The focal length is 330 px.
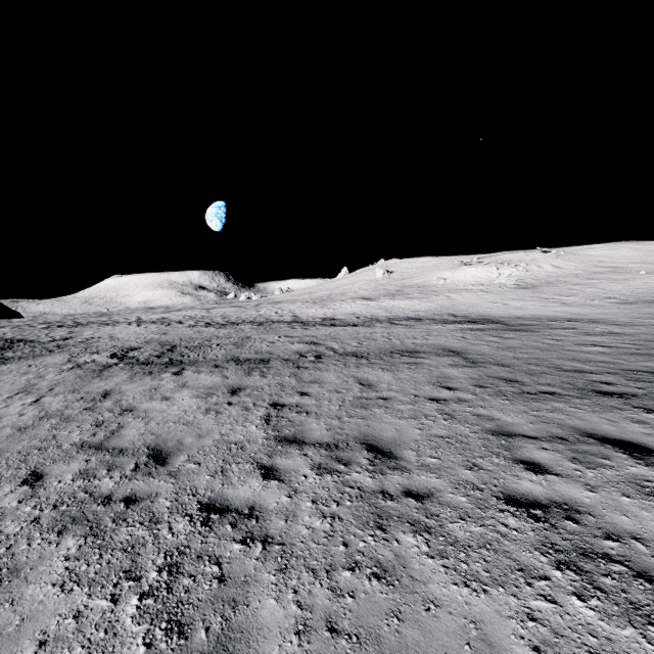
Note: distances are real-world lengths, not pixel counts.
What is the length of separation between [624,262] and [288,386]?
183 ft

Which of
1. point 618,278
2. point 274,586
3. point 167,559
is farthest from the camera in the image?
point 618,278

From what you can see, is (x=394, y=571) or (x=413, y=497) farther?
(x=413, y=497)

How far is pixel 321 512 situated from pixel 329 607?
131 cm

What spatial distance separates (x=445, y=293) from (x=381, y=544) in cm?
4214

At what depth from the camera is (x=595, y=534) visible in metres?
3.66

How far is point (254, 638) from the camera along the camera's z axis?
9.10 feet

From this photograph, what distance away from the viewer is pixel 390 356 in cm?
1381

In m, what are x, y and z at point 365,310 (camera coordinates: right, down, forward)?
(4.37, -1.92, 37.31)

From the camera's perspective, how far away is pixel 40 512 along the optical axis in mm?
4660

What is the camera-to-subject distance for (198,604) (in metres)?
3.11

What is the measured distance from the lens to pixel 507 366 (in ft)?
36.5

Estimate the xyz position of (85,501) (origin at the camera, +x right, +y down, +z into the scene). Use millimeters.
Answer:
(-3594, 2591, 4863)

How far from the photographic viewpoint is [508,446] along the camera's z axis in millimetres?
5758

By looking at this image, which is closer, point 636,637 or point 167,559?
point 636,637

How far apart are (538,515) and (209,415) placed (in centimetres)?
687

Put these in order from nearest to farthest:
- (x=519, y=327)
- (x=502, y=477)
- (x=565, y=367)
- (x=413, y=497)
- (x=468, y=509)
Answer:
(x=468, y=509) → (x=413, y=497) → (x=502, y=477) → (x=565, y=367) → (x=519, y=327)

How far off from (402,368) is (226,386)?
605cm

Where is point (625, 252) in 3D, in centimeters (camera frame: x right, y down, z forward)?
(4576, -1134, 5006)

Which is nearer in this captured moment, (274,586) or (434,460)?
(274,586)

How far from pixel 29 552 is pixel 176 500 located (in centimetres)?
162

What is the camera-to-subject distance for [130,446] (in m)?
6.64

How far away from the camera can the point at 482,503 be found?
4.30 metres
